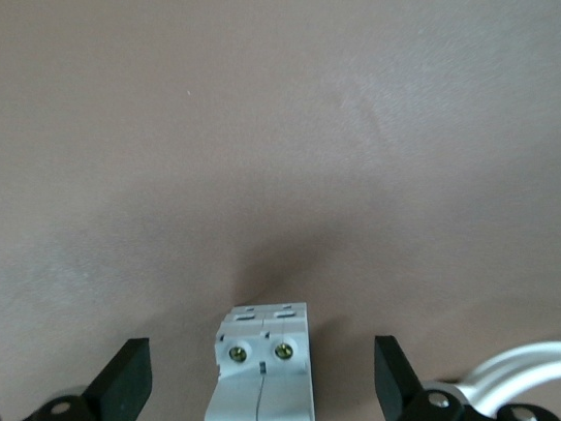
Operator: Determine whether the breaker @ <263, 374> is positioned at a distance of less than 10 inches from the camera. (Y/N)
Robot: Y
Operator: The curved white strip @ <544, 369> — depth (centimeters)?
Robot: 18.0 centimeters
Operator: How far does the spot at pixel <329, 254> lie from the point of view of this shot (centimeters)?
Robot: 19.4 centimeters
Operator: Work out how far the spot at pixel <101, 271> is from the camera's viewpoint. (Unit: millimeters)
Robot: 202 millimeters
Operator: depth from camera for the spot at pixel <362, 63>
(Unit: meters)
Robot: 0.184 meters
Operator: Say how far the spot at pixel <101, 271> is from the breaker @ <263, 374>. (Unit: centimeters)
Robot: 10.1 centimeters
